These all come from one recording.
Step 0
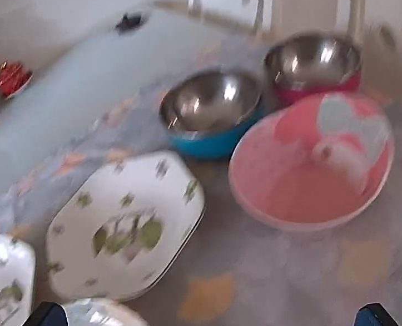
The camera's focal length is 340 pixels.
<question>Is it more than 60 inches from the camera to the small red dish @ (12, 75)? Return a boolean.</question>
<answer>False</answer>
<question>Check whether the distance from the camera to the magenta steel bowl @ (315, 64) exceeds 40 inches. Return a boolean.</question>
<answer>False</answer>
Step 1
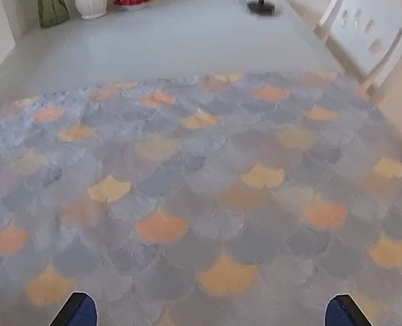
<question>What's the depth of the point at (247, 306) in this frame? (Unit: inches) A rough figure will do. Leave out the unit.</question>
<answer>12</answer>
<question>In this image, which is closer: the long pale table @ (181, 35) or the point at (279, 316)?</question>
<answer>point at (279, 316)</answer>
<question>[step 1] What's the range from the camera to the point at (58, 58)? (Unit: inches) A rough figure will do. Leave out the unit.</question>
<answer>28</answer>
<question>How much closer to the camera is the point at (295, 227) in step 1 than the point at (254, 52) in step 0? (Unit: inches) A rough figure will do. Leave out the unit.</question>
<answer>7</answer>
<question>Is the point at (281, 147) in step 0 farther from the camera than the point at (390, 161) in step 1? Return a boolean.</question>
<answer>False</answer>
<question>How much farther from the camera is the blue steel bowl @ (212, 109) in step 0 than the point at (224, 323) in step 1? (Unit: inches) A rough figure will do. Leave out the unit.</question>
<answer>5</answer>
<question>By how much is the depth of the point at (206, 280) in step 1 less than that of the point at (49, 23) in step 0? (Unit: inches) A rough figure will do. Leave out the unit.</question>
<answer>21</answer>
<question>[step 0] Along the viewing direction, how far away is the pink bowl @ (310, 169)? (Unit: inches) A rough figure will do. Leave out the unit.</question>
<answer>13</answer>
